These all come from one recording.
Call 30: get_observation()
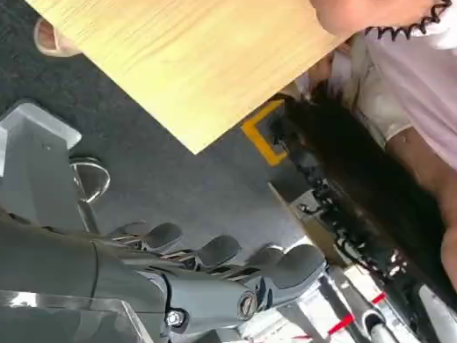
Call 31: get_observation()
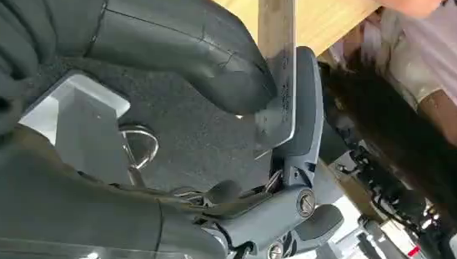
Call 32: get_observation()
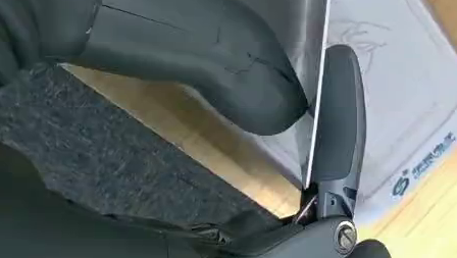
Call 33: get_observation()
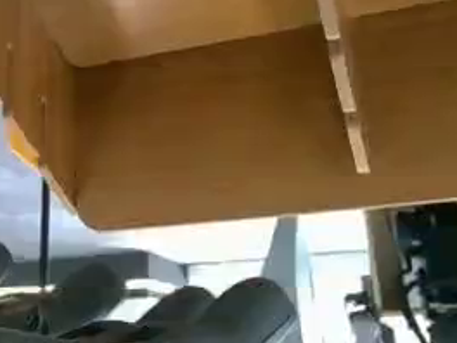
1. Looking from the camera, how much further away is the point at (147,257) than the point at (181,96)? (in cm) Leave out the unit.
520
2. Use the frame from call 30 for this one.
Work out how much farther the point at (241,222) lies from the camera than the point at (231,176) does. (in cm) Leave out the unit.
55
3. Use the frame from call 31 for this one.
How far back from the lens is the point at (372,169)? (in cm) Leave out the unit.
179
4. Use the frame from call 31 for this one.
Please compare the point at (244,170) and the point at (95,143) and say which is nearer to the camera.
point at (95,143)
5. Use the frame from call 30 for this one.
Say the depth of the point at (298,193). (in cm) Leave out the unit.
284
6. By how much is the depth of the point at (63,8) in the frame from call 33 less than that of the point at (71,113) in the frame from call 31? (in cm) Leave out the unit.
102
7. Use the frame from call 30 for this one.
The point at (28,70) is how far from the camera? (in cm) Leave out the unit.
115
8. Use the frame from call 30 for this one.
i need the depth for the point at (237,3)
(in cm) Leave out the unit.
45
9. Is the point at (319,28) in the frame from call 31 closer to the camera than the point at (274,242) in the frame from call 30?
Yep.
